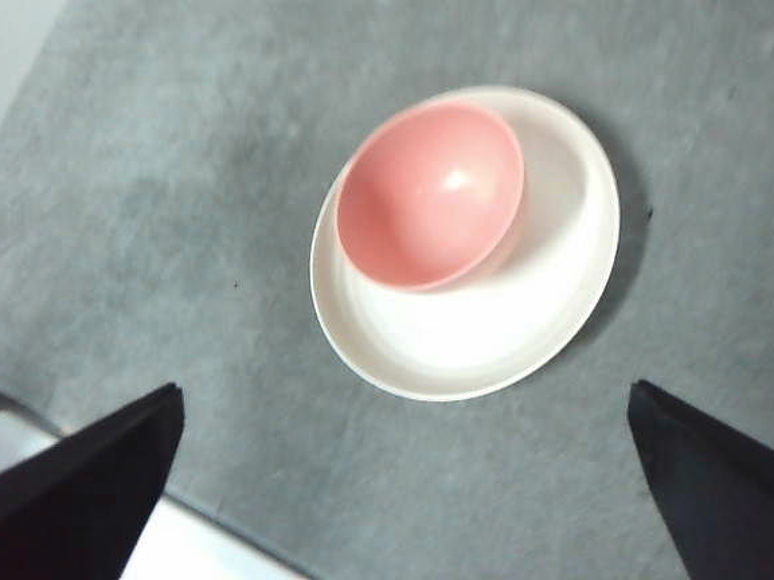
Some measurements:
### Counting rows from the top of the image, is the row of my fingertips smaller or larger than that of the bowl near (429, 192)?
Larger.

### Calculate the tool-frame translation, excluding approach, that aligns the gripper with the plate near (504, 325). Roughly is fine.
2 in to the right, then 4 in down.

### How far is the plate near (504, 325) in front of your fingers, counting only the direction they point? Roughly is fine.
Approx. 8 in.

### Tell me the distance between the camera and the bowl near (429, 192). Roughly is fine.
Approx. 16 in.

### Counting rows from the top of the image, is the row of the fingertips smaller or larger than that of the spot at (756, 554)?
Smaller.

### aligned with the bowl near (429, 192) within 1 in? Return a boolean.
False

